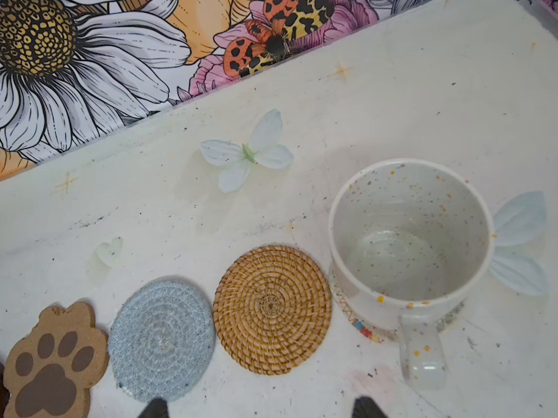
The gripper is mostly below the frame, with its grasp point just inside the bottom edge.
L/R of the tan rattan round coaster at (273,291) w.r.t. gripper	Right.
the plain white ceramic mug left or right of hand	Right.
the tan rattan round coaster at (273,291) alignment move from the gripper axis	1.0 centimeters right and 9.5 centimeters down.
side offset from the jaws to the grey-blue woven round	9.1 centimeters left.
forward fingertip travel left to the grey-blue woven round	16.5 centimeters.
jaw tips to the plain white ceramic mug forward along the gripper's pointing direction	17.6 centimeters.
